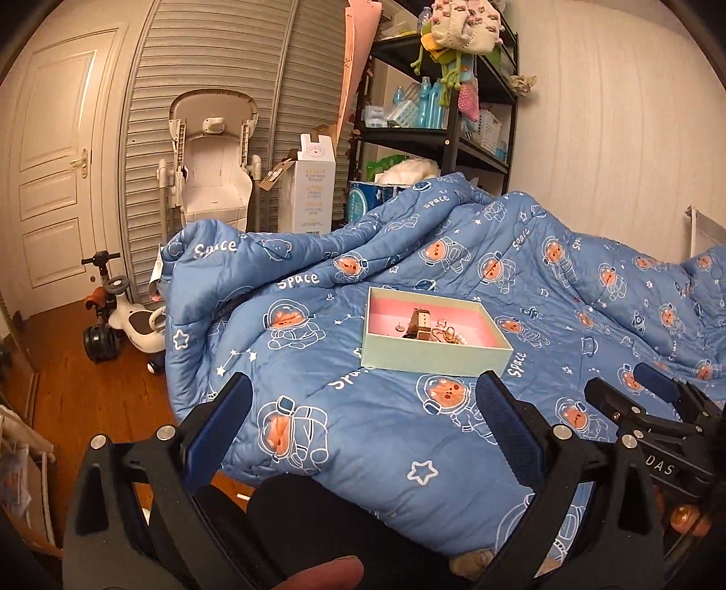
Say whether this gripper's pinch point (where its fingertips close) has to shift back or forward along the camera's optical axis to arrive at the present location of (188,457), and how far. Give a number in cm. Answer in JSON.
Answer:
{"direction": "back", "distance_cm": 7.3}

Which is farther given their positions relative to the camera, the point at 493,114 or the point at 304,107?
the point at 304,107

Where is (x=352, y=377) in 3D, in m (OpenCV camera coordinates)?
(-0.011, 0.098, 0.312)

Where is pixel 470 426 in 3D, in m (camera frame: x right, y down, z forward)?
(0.117, 0.144, 0.261)

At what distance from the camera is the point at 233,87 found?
1.094 m

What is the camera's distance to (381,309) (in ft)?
1.547

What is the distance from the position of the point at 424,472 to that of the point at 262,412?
0.184 m

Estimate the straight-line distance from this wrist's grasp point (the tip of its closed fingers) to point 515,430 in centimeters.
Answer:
7.7

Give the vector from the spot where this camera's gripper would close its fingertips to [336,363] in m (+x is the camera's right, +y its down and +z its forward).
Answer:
(-0.032, 0.051, 0.203)

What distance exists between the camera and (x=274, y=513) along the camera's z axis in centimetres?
19.5

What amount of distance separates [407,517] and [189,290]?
1.261 feet

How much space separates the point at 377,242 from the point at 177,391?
1.535ft

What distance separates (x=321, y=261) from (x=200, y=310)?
0.839 feet

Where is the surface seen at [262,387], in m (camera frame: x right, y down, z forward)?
(-0.116, 0.110, 0.299)

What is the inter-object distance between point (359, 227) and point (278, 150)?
1213 mm

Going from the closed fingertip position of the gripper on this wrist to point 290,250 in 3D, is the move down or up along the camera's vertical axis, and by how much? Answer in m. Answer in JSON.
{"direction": "up", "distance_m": 0.107}

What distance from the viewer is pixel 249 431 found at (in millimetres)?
279

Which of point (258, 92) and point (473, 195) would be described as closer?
point (473, 195)

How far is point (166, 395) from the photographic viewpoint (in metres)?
0.855

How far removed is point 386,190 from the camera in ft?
2.565

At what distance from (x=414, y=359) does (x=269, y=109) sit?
1629 mm

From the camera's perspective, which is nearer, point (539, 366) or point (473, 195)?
point (539, 366)

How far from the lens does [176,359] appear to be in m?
0.319

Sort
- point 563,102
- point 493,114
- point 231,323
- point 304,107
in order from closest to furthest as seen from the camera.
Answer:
point 231,323, point 563,102, point 493,114, point 304,107

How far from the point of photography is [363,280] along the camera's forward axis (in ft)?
1.927

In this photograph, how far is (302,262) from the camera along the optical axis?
0.492 meters

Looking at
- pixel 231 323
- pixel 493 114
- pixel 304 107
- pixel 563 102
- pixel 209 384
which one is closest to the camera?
pixel 209 384
